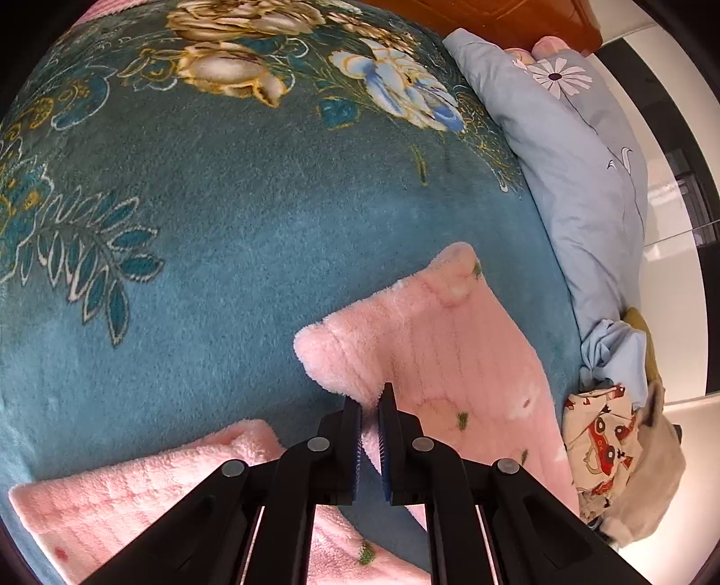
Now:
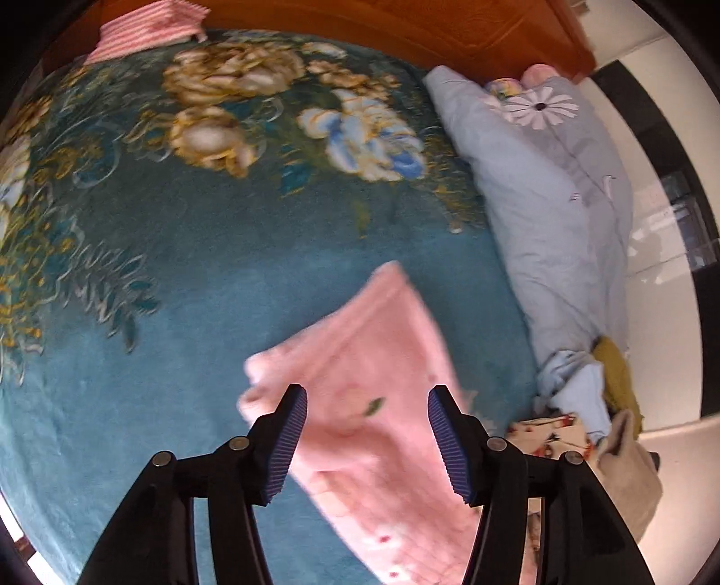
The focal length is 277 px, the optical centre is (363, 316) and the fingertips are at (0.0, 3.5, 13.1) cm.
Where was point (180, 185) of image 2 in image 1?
[193, 111]
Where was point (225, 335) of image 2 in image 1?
[270, 305]
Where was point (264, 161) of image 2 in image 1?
[298, 93]
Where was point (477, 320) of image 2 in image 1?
[535, 285]
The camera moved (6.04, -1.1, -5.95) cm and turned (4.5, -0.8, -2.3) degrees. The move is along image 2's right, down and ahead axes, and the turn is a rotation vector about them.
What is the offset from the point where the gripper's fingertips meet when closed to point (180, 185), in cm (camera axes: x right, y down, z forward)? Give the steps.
Match in image 1: (193, 111)
Lens distortion: too large to triangulate
Estimated depth: about 19.2 cm
Right of the camera: about -16.8 cm
Down from the camera: about -12.1 cm
Offset = (right, down, depth) - fingertips = (-16.8, -12.1, 19.2) - (0.0, 3.5, 13.1) = (-16.8, -15.6, 6.1) cm
Between the fingers? no
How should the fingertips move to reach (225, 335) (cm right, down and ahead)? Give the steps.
Match in image 1: (270, 305)
Lens distortion: too large to triangulate
Estimated depth: about 19.0 cm
Right of the camera: about -10.4 cm
Down from the camera: about 1.4 cm
Offset = (right, down, depth) - fingertips = (-10.4, 1.4, 19.0) - (0.0, 3.5, 13.1) = (-10.4, -2.1, 5.9) cm
Between the fingers? no
